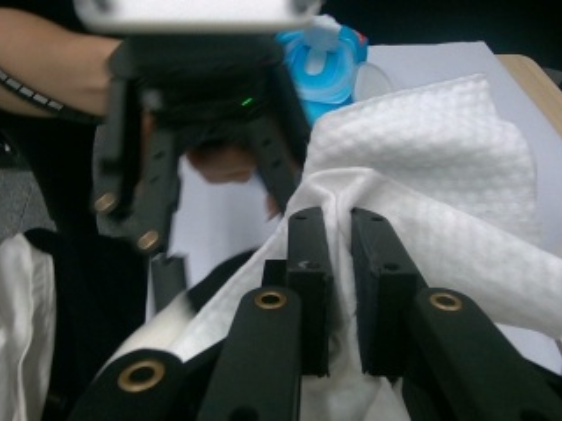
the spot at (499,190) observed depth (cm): 11.7
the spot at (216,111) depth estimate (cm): 15.9
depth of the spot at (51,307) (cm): 35.5
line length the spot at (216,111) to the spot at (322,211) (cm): 7.7
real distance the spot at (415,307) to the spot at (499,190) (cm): 7.2
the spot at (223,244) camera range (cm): 35.9
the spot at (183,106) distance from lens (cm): 15.4
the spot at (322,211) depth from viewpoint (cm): 10.7
